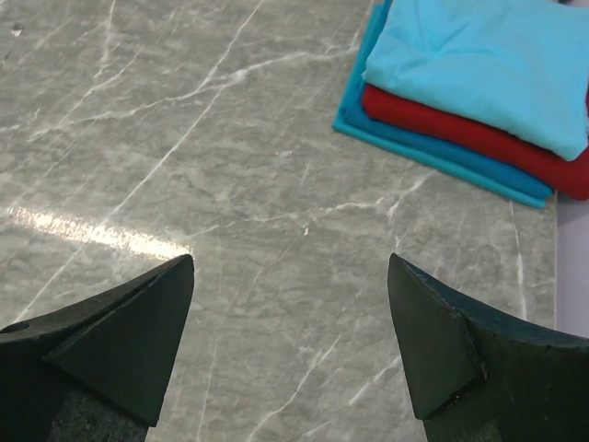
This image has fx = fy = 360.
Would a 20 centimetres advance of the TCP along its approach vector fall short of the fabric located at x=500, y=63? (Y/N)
Y
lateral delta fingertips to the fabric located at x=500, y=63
18.8 centimetres right
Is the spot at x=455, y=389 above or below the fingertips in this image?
Below
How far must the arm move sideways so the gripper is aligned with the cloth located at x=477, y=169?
18.2 centimetres right
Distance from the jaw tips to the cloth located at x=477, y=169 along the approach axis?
About 19.3 centimetres
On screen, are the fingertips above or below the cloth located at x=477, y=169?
Below
